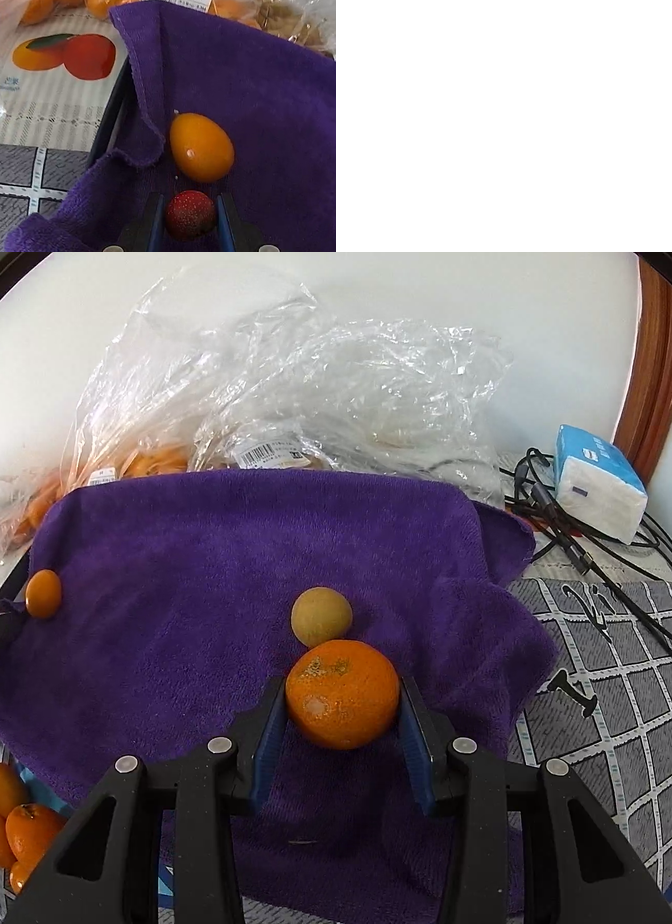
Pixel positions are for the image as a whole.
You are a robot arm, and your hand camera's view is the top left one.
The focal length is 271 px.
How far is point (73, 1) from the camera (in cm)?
21.6
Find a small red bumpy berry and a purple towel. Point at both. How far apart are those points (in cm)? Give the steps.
Small red bumpy berry: pixel (190, 215), depth ≈ 10.5 cm
Purple towel: pixel (282, 108), depth ≈ 20.7 cm
Gap across the image ≈ 9.0 cm
Depth gap = 20.7 - 10.5 = 10.2 cm
Total distance = sqrt(gap across the image^2 + depth gap^2) = sqrt(9.0^2 + 10.2^2) = 13.6 cm
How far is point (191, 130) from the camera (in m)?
0.140
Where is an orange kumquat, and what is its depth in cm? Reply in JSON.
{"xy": [202, 148], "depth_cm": 13.6}
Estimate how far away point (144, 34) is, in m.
0.163
